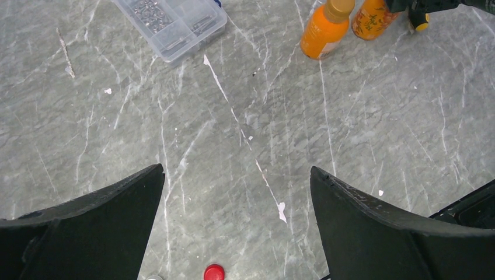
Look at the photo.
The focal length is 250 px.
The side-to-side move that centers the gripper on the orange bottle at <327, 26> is 12.9 cm to the right.
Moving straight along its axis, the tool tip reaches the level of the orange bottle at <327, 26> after 30.9 cm.
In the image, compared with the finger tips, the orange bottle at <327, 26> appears higher.
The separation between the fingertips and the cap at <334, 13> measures 33.2 cm.
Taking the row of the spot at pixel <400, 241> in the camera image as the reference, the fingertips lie above it.
